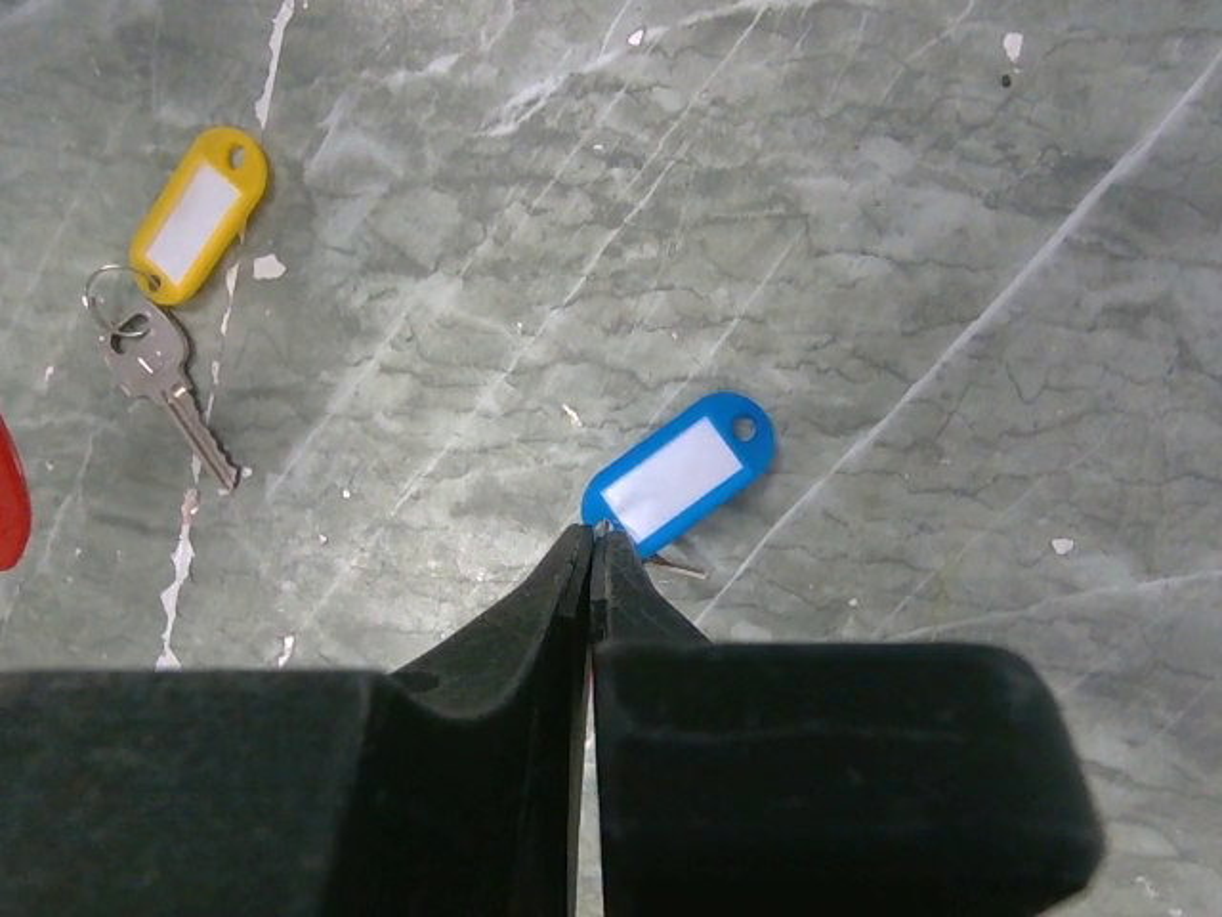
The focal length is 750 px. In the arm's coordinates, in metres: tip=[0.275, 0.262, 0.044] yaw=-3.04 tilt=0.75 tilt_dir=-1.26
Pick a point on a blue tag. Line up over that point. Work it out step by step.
Blue tag: pixel (690, 467)
Where the gripper would land: (631, 510)
Offset right in the image: about 0.013 m
Offset up in the image: about 0.010 m
Image right, in the arm's axes = (cos(yaw), sin(yaw)) = (cos(-3.04), sin(-3.04)) = (-0.995, -0.101)
Image up, in the arm's axes = (-sin(yaw), cos(yaw)) = (0.101, -0.995)
Move = offset right * image right + offset up * image up = 0.013 * (-0.995, -0.101) + 0.010 * (0.101, -0.995) = (-0.012, -0.011) m
Target = tip + move = (0.275, 0.262) + (-0.012, -0.011) = (0.263, 0.251) m
Distance to move = sqrt((-0.012)^2 + (-0.011)^2) = 0.016 m
Already lined up (within 0.02 m)? 0.016 < 0.02, so yes
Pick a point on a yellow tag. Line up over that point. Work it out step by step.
Yellow tag: pixel (214, 190)
Where the gripper would land: (631, 510)
Offset right in the image: about -0.106 m
Offset up in the image: about 0.074 m
Image right, in the arm's axes = (cos(yaw), sin(yaw)) = (cos(-3.04), sin(-3.04)) = (-0.995, -0.101)
Image up, in the arm's axes = (-sin(yaw), cos(yaw)) = (0.101, -0.995)
Move = offset right * image right + offset up * image up = -0.106 * (-0.995, -0.101) + 0.074 * (0.101, -0.995) = (0.113, -0.063) m
Target = tip + move = (0.275, 0.262) + (0.113, -0.063) = (0.388, 0.199) m
Distance to move = sqrt(0.113^2 + (-0.063)^2) = 0.129 m
Already lined up (within 0.02 m)? 0.129 >= 0.02, so no
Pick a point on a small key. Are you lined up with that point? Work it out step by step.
Small key: pixel (146, 363)
Where the gripper would land: (631, 510)
Offset right in the image: about -0.131 m
Offset up in the image: about 0.031 m
Image right, in the arm's axes = (cos(yaw), sin(yaw)) = (cos(-3.04), sin(-3.04)) = (-0.995, -0.101)
Image up, in the arm's axes = (-sin(yaw), cos(yaw)) = (0.101, -0.995)
Move = offset right * image right + offset up * image up = -0.131 * (-0.995, -0.101) + 0.031 * (0.101, -0.995) = (0.133, -0.018) m
Target = tip + move = (0.275, 0.262) + (0.133, -0.018) = (0.408, 0.244) m
Distance to move = sqrt(0.133^2 + (-0.018)^2) = 0.134 m
Lined up (within 0.02 m)? 0.134 >= 0.02, so no
